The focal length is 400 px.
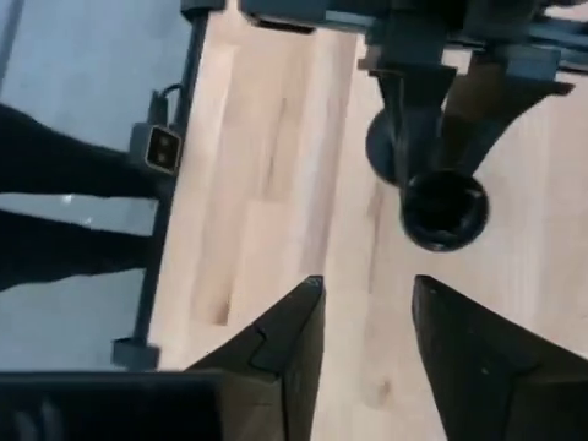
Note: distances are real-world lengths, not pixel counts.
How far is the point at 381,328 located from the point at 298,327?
0.306m

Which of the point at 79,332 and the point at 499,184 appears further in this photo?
the point at 79,332

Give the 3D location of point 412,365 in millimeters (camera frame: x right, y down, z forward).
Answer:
(105, 129, 343)

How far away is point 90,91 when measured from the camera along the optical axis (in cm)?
178.0

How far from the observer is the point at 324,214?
393 millimetres

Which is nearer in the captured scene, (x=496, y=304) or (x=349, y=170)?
(x=496, y=304)

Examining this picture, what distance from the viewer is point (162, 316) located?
0.439 m

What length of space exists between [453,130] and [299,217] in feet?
0.768

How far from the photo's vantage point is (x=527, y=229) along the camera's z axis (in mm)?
326

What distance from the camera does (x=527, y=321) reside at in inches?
12.43

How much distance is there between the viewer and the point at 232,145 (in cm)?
44.2

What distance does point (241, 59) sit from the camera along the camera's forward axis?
0.455 meters

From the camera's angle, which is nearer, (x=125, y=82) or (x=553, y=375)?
(x=553, y=375)

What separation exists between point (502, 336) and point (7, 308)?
1.940 m

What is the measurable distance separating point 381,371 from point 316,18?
30.3 centimetres

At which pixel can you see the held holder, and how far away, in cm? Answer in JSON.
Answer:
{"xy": [442, 208], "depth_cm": 15.5}

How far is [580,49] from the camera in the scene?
0.154 meters

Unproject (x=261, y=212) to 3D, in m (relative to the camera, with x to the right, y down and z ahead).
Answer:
(-0.033, -0.008, 0.417)
